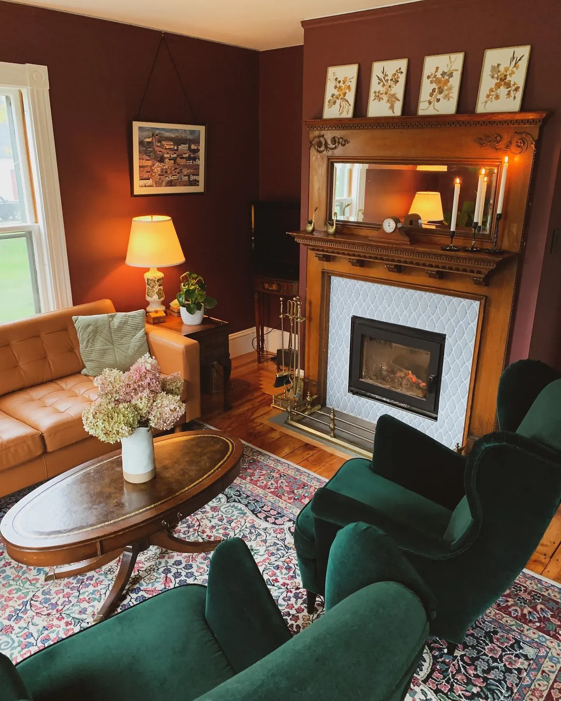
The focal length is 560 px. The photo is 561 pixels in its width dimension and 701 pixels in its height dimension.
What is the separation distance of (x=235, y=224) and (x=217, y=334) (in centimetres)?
136

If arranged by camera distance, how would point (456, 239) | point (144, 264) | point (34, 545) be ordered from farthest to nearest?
point (144, 264) → point (456, 239) → point (34, 545)

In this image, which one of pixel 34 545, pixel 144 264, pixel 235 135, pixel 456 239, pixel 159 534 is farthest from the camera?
pixel 235 135

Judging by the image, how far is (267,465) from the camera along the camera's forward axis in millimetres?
3389

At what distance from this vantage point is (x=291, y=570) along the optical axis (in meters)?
2.52

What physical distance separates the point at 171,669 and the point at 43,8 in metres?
3.63

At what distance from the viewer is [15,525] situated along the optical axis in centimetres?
210

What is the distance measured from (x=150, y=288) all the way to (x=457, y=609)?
300 centimetres

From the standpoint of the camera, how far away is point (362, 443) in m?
3.64

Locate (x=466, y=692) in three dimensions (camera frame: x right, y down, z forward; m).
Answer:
(0.65, 1.20, 1.96)

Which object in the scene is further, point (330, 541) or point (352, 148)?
point (352, 148)

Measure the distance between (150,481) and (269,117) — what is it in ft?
11.6

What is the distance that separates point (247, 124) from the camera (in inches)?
189

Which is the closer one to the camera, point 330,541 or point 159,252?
point 330,541

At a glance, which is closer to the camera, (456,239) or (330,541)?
(330,541)

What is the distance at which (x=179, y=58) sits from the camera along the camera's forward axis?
4156 mm

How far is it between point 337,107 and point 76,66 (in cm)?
170

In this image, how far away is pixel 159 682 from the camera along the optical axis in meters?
1.45

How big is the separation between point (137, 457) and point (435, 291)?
1.99 meters

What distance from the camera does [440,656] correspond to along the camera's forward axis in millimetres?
2090

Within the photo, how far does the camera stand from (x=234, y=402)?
4.31 metres

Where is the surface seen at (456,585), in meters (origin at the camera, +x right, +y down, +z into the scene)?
(0.59, 0.79, 1.87)

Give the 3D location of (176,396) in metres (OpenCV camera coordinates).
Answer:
(-0.44, 0.20, 2.38)
